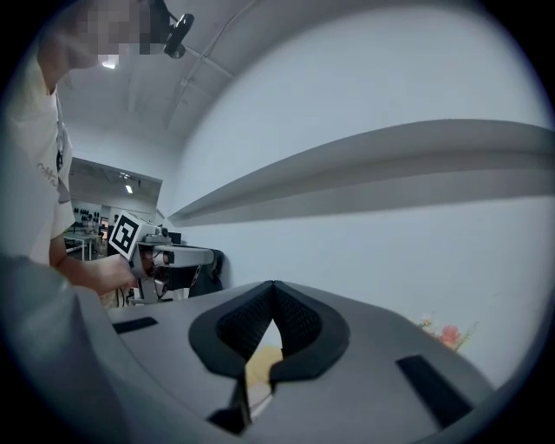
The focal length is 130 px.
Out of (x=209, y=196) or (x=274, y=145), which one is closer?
(x=274, y=145)

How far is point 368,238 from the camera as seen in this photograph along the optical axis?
1.155ft

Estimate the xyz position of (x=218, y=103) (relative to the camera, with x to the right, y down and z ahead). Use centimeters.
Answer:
(-70.6, -139.8, 118.8)

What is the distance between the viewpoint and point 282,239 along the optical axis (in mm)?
554

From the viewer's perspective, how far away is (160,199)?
6.504ft

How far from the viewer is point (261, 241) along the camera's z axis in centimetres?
62.8

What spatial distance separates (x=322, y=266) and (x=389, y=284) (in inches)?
8.79

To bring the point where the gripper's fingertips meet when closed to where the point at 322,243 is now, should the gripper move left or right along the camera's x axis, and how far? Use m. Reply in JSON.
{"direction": "right", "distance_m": 0.166}

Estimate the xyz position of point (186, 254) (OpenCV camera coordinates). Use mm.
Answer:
(-142, 55, 180)

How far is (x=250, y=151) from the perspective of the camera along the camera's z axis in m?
0.510

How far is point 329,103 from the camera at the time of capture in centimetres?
30.2

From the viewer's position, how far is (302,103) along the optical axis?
0.371 metres

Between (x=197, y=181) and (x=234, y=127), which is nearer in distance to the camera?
(x=234, y=127)

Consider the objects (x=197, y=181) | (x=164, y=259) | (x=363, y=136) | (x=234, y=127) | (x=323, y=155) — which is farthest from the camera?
(x=197, y=181)

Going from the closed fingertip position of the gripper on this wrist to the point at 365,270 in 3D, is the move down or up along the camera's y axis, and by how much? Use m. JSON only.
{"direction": "down", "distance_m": 0.101}

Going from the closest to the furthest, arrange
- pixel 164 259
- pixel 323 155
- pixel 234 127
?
pixel 164 259 < pixel 323 155 < pixel 234 127

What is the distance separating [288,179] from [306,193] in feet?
0.330

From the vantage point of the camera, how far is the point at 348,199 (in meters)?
0.407

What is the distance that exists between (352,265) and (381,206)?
0.205 metres

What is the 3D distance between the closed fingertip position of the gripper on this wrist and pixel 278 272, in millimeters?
467

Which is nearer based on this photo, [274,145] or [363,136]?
[363,136]

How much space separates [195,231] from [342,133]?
145.5 cm

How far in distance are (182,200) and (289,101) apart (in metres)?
1.339

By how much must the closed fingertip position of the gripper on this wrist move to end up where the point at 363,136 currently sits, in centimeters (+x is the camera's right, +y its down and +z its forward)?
(21.8, -25.6, 14.6)

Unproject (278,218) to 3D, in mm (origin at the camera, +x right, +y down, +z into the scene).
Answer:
(9, -4, 581)

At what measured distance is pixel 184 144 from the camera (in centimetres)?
224.4

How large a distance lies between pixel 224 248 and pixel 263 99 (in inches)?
36.36
